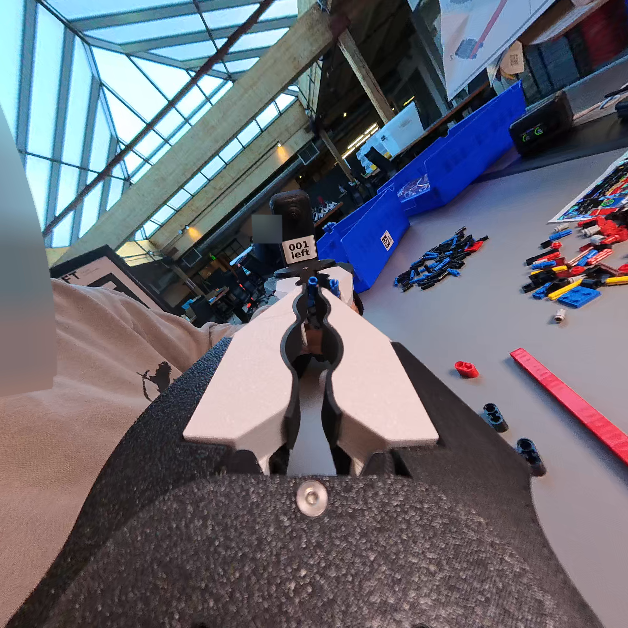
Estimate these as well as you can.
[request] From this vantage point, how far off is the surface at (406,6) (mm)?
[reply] Looks like 4747 mm.
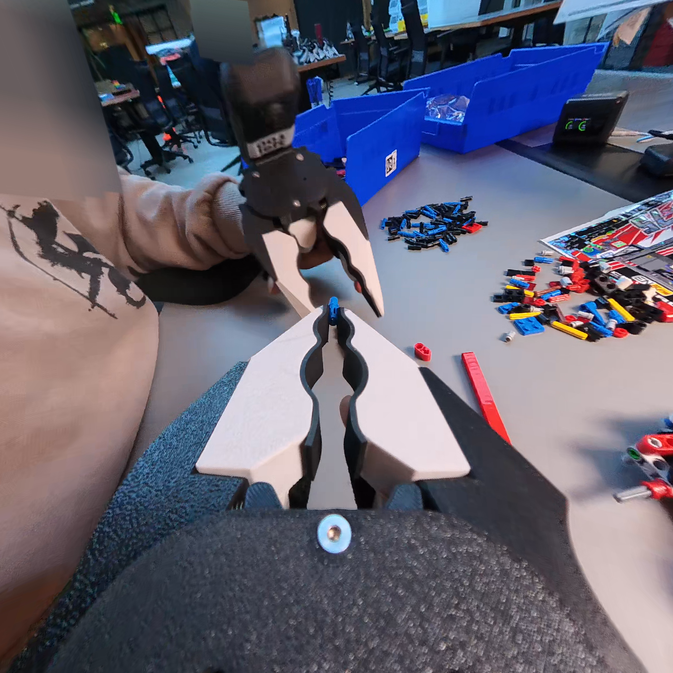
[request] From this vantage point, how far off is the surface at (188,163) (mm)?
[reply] Looks like 4013 mm.
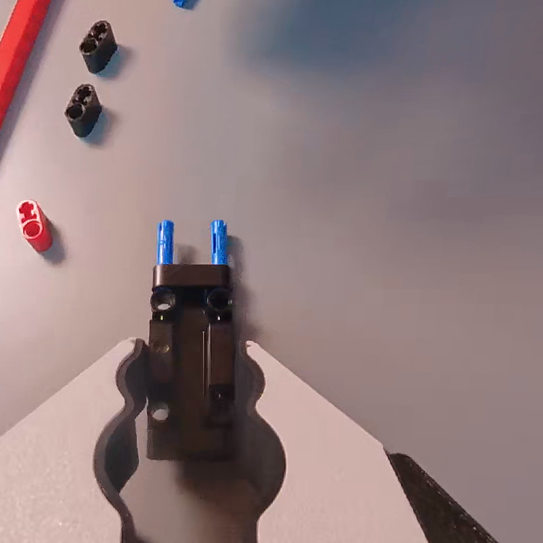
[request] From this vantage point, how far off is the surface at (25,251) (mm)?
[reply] Looks like 176 mm.
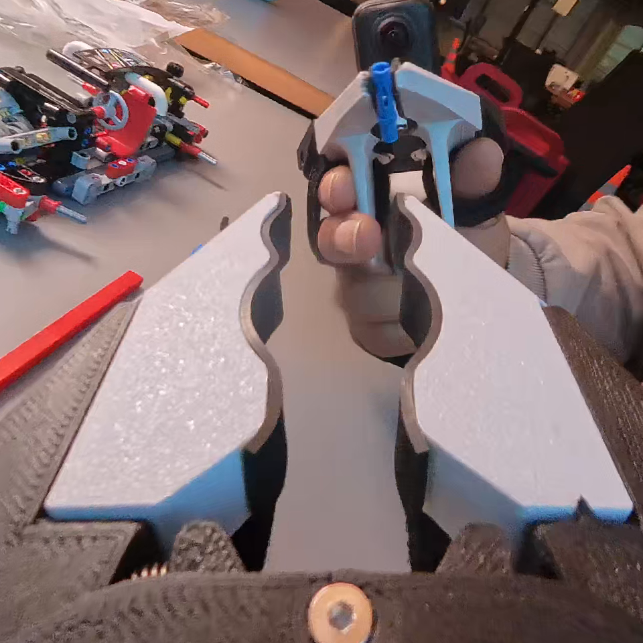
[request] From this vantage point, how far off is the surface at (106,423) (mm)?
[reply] Looks like 77 mm.
